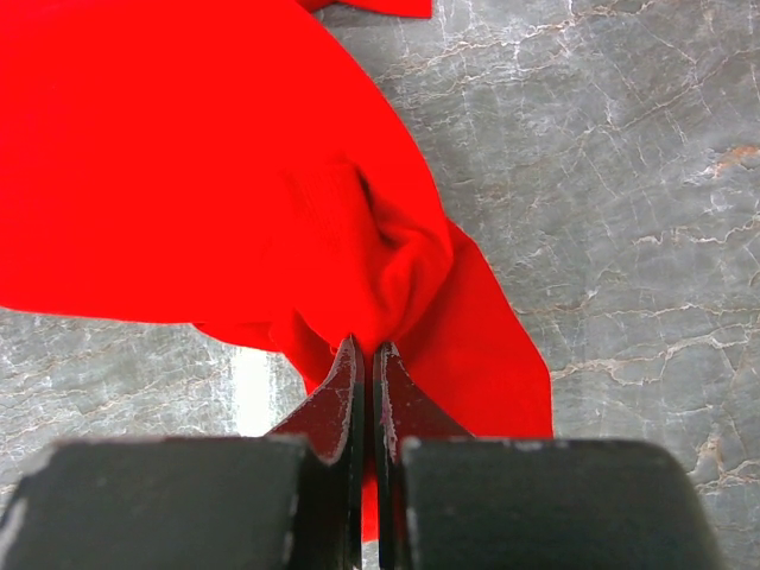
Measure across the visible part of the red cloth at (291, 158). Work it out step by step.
True span ≈ 17.2 cm
Edge pixels: (242, 345), (326, 31)
Span in pixels = sqrt((326 - 242)^2 + (345 - 31)^2) = 325 px
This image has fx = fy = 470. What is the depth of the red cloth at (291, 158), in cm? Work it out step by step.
Distance = focal length * true span / span in pixels = 470 * 17.2 / 325 = 24.9 cm
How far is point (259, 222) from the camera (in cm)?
24.4
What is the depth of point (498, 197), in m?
0.259
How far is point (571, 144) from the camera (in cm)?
25.6
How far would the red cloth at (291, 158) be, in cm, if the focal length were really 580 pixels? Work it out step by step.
Distance = focal length * true span / span in pixels = 580 * 17.2 / 325 = 30.7 cm
